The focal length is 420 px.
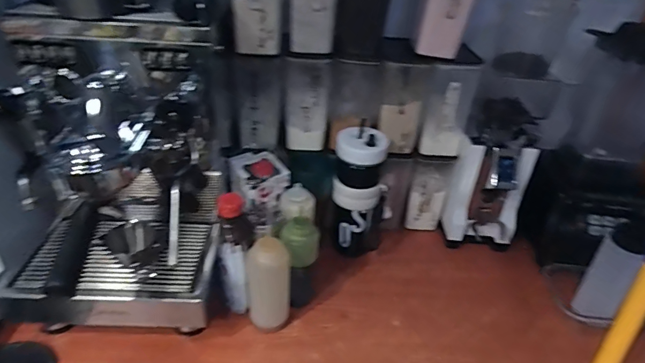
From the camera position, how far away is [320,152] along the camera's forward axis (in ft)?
2.591

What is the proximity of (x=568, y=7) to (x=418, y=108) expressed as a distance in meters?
0.357

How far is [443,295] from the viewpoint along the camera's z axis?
2.439 ft

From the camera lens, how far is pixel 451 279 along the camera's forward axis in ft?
2.565

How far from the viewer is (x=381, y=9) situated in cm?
66.9

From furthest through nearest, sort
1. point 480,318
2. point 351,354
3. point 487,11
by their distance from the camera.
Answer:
point 487,11, point 480,318, point 351,354

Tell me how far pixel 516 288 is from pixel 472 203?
0.168 metres

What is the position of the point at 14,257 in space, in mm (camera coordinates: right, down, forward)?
(-476, 118, 650)

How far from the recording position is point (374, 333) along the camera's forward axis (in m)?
0.663

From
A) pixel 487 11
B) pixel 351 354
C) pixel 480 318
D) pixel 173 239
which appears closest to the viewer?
pixel 173 239

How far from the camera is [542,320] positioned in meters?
0.697

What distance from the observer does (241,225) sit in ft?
2.064

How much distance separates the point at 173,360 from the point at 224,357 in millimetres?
73

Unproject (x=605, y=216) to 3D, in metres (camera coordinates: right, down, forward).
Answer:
(0.498, 0.062, 0.742)

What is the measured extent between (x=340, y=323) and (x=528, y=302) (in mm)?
330

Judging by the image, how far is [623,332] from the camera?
1.516 feet

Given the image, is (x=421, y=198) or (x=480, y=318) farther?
(x=421, y=198)

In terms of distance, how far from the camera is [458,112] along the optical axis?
2.459 feet

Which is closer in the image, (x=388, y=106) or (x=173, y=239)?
(x=173, y=239)

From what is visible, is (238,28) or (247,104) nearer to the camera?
(238,28)

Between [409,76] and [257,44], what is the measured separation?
0.255 meters

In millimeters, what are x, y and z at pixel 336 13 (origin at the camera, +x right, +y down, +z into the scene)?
(21, -264, 661)

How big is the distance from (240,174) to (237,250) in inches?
5.14
